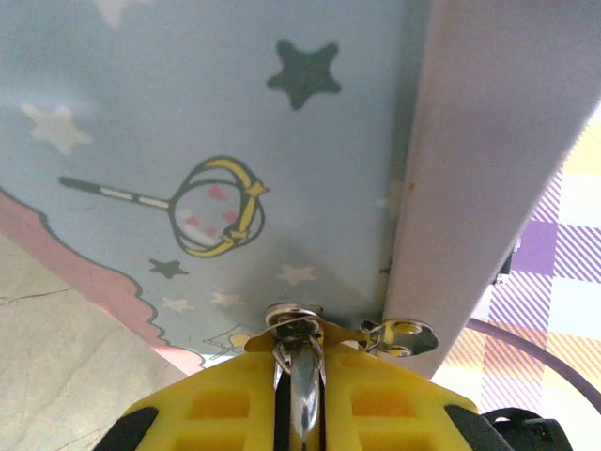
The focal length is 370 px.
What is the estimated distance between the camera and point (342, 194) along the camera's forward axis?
0.172 ft

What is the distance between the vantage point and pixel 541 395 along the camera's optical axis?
570mm

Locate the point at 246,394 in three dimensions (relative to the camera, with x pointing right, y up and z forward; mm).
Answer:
(-9, -31, 67)

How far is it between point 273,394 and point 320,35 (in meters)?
0.060

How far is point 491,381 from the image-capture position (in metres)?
0.590

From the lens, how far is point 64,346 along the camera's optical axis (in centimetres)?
10.2

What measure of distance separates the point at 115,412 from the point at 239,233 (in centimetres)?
10.4

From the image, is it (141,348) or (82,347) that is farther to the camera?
(141,348)

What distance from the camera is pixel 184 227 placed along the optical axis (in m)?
0.062

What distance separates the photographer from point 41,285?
0.092m

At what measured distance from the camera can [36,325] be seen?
0.092 metres

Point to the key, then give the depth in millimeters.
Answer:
(299, 395), 62 millimeters

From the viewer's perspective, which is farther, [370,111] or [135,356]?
[135,356]

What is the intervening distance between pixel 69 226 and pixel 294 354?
0.048 metres

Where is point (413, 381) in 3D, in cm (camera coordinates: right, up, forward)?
(2.3, -3.0, 7.1)

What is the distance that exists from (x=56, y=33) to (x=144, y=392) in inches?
5.35

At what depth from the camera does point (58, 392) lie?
10.2 centimetres

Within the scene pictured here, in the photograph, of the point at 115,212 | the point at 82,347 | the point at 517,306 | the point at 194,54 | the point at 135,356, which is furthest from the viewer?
the point at 517,306
